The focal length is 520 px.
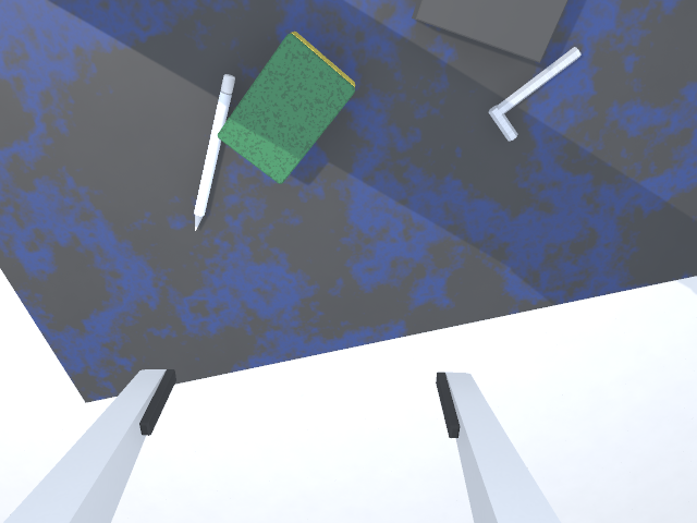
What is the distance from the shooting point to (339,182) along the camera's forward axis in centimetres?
41.2

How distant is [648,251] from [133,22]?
0.437 metres

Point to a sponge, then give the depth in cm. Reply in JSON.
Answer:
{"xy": [286, 108], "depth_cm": 35.7}

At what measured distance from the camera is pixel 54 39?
0.368 m

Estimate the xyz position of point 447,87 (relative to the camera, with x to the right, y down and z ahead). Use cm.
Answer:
(7.2, -12.6, 37.8)

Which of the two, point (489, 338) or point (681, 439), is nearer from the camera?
point (489, 338)

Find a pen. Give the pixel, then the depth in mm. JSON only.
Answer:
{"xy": [214, 147], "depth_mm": 392}

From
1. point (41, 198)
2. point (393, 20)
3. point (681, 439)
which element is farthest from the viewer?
point (681, 439)

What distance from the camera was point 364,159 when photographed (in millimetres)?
403

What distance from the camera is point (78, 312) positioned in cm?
47.0

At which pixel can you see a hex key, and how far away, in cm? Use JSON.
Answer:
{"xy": [527, 90], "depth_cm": 37.1}

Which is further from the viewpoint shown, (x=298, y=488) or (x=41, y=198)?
(x=298, y=488)

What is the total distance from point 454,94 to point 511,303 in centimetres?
19.0

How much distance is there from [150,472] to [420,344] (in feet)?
2.748

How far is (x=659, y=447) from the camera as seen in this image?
1.361 metres

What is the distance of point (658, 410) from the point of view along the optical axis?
1.305 meters

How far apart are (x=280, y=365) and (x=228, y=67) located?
972mm

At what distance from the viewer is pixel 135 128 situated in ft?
1.295

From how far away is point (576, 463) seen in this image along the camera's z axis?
1392 mm

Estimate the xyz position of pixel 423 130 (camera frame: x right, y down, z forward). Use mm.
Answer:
(56, -99, 392)
